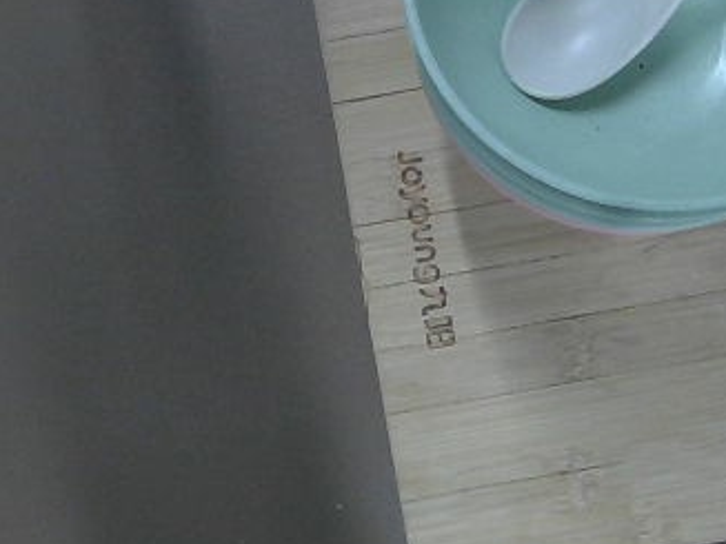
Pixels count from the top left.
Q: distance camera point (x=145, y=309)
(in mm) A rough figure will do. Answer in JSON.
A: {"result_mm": 384}
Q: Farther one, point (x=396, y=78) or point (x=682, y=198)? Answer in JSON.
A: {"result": "point (x=396, y=78)"}
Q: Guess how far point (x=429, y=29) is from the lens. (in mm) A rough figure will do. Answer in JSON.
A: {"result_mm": 266}
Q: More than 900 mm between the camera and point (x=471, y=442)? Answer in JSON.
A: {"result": false}
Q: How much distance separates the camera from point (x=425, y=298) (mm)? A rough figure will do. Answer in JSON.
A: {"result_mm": 363}
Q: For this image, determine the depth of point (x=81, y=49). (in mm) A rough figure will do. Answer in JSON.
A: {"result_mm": 387}
